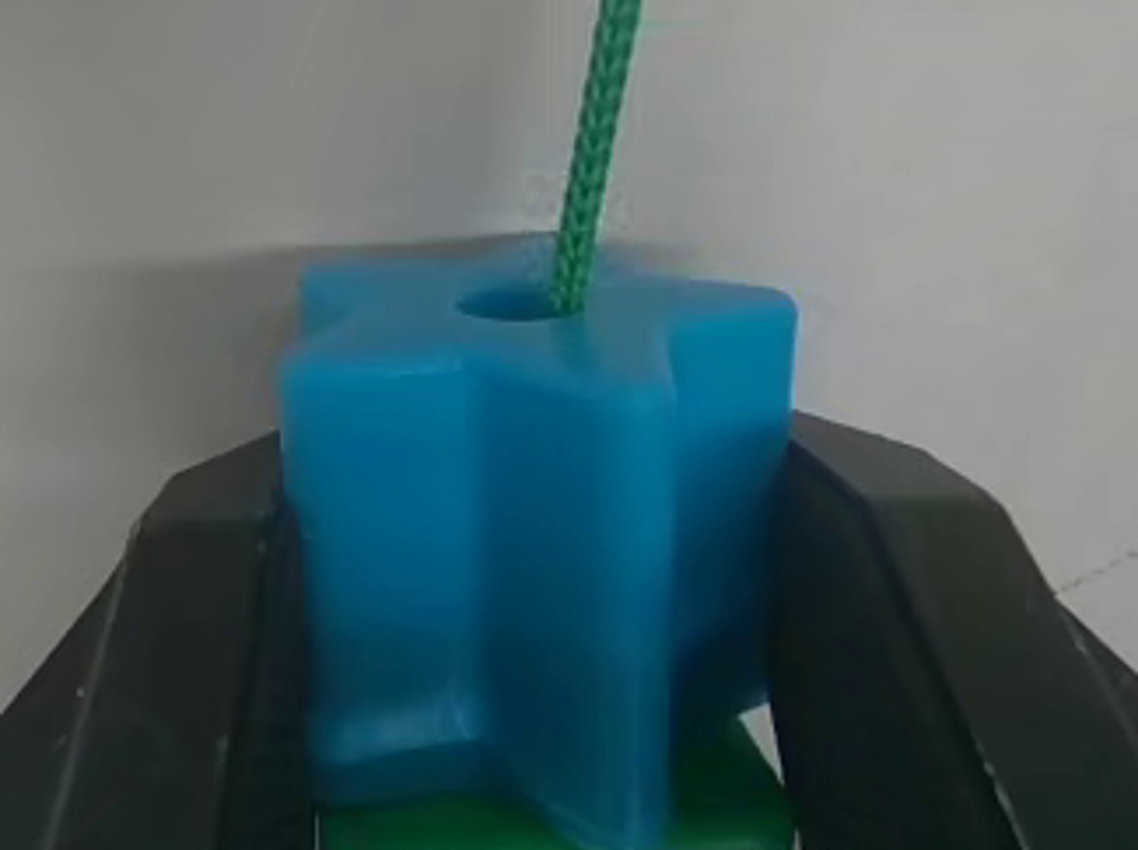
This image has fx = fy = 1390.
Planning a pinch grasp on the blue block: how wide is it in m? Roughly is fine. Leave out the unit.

0.03

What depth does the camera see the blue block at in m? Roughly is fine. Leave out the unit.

0.08

